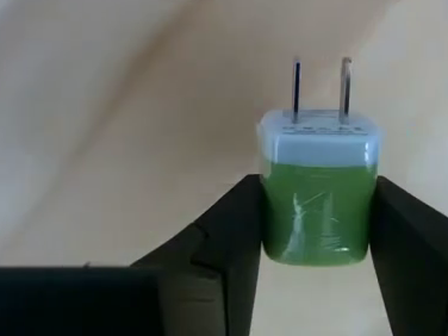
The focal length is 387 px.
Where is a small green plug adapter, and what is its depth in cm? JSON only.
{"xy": [317, 187], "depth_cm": 9.3}
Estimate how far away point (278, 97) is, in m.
0.127
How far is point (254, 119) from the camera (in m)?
0.127
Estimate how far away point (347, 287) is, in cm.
15.7
